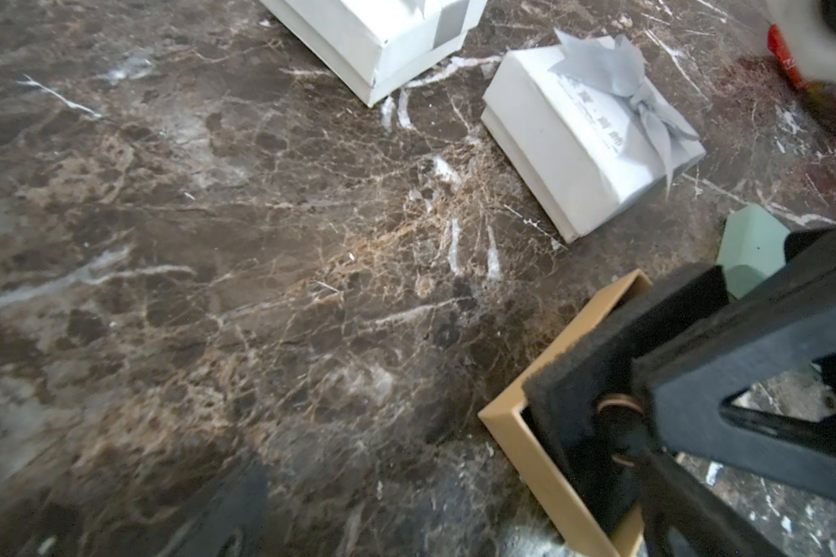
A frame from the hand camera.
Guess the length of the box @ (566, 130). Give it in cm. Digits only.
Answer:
7.3
